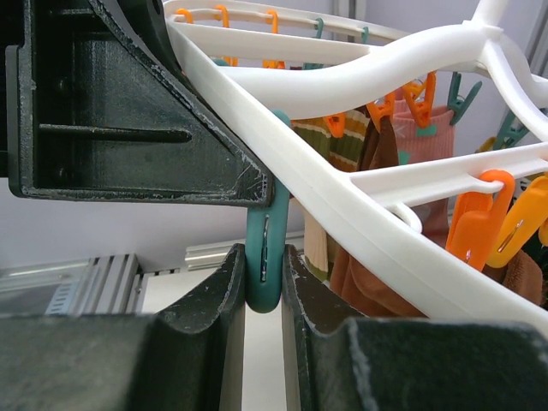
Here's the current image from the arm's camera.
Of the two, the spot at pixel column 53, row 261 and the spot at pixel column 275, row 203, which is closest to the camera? The spot at pixel column 275, row 203.
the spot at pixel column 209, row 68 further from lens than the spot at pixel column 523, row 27 No.
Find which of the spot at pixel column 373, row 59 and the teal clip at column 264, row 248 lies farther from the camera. The spot at pixel column 373, row 59.
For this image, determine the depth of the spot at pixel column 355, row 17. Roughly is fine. 42 centimeters.
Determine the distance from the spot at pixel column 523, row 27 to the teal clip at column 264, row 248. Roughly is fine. 59 centimeters.
